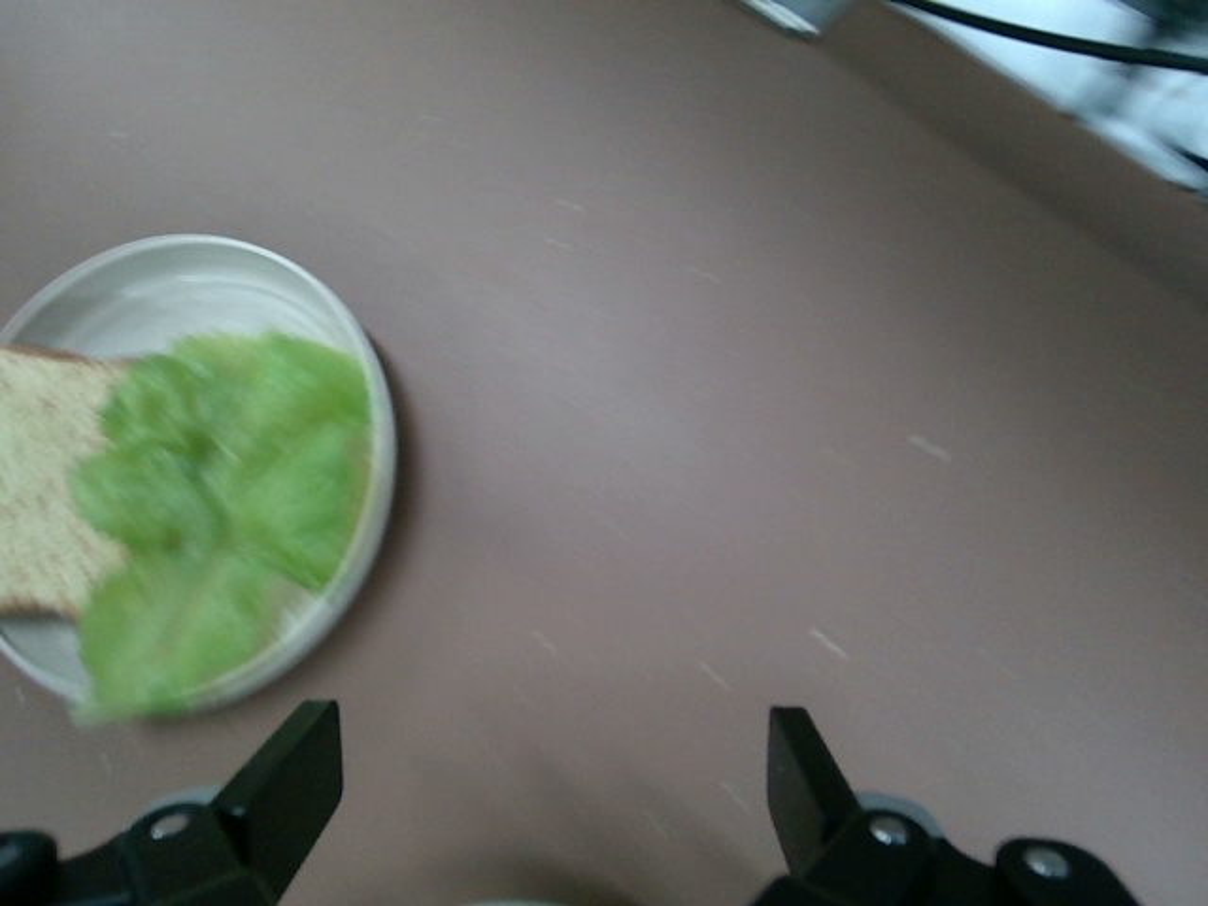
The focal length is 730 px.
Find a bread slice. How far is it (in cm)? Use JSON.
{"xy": [51, 391], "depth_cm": 30.5}
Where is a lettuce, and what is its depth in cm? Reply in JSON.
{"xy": [223, 480], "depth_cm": 29.8}
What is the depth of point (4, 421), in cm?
30.1
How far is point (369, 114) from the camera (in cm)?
34.4
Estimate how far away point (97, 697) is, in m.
0.283
